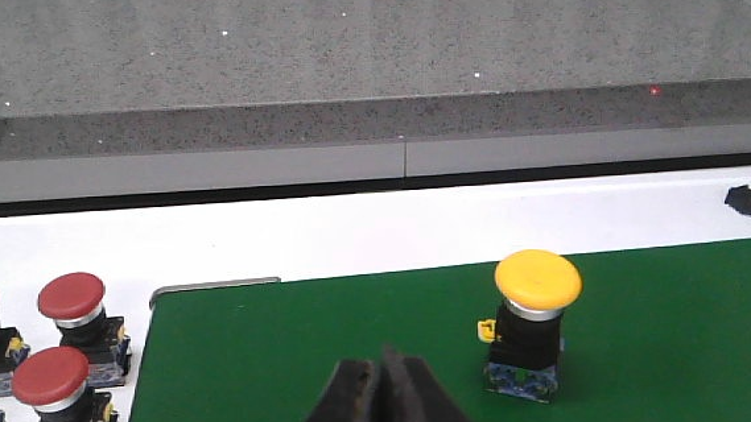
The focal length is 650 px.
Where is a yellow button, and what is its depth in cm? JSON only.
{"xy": [537, 280], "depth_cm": 30.5}
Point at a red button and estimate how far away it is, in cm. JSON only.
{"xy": [74, 294], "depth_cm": 38.9}
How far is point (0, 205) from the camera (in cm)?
57.8
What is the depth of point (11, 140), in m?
0.531
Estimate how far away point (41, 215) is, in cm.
57.4
